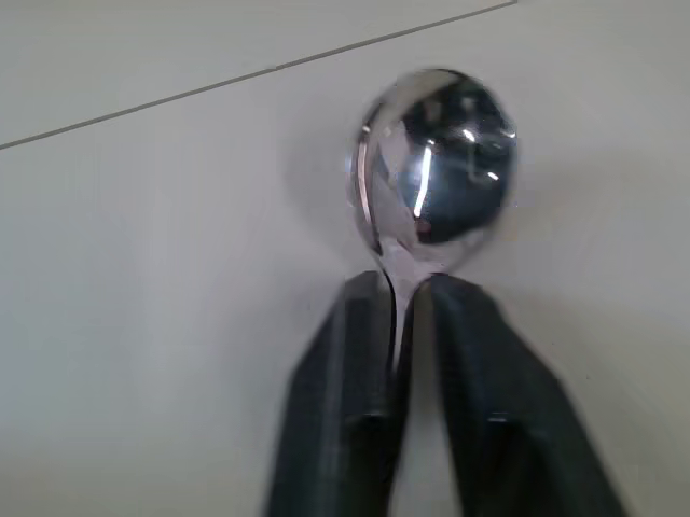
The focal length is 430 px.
Input: What's the distance to the surface at (x=357, y=227) from the camera position? Round it.
Output: 10 cm.
Input: What's the distance to the metal spoon at (x=431, y=178) from the camera position? Round it.
Output: 10 cm.
Input: What's the distance to the surface at (x=447, y=254) from the camera position? Round it.
Output: 10 cm.
